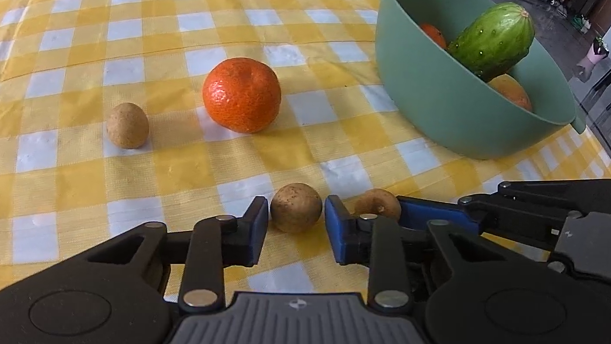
How far should the jaws open to grab the tangerine at <241, 93>? 4.6 centimeters
